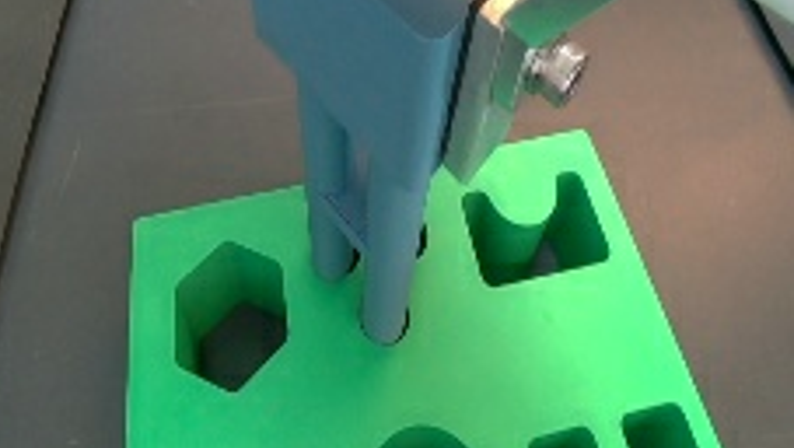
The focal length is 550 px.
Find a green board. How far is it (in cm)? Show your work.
Pixel: (540, 372)
Edge pixels: (131, 365), (683, 365)
Span in pixels = 683 − 131 = 552 px
Real span ≈ 23.1 cm
Depth = focal length × real span ÷ span in pixels = 550 × 23.1 ÷ 552 = 23.0 cm
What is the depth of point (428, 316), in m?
0.238
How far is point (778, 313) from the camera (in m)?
0.288
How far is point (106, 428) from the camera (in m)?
0.266
